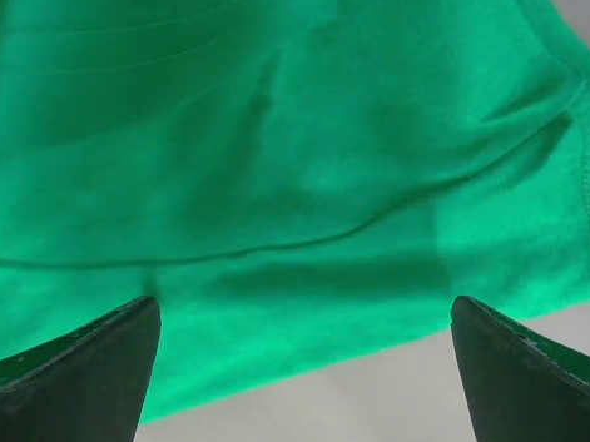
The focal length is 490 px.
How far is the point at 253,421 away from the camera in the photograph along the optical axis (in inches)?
8.40

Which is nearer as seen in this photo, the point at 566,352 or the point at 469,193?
the point at 566,352

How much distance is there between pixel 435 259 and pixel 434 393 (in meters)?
0.088

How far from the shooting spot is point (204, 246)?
14.5 centimetres

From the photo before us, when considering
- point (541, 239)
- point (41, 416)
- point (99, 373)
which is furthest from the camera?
point (541, 239)

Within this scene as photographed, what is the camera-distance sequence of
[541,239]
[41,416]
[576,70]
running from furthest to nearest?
[541,239]
[576,70]
[41,416]

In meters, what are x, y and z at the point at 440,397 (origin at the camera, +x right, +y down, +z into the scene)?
(0.064, 0.078, 0.211)

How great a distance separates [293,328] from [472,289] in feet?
0.200

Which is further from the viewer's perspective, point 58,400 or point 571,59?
point 571,59

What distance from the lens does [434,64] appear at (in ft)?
0.402

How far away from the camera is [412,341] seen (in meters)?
0.192

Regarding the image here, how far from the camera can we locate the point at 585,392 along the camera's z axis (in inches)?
2.99

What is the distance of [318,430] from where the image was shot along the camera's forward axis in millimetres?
219

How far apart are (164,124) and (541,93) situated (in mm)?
99

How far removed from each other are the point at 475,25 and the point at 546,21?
0.021m

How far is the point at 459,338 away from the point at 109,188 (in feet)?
0.351

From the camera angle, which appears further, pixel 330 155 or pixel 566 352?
pixel 330 155

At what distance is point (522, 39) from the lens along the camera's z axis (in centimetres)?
12.1

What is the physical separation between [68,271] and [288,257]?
65mm

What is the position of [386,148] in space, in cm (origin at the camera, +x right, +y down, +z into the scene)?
(2.5, -2.0, 13.2)

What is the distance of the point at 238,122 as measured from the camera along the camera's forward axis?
0.425ft

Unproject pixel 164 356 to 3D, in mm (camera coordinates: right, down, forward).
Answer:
(-46, 47, 172)

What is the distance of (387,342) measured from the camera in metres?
0.174
